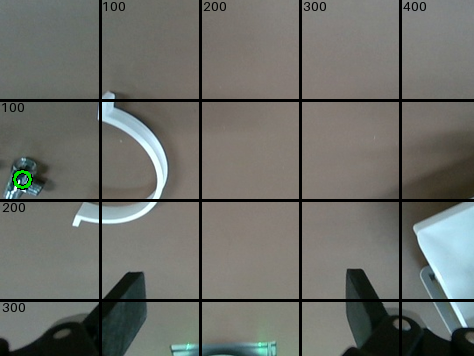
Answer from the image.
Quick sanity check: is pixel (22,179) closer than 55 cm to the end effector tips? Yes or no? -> Yes
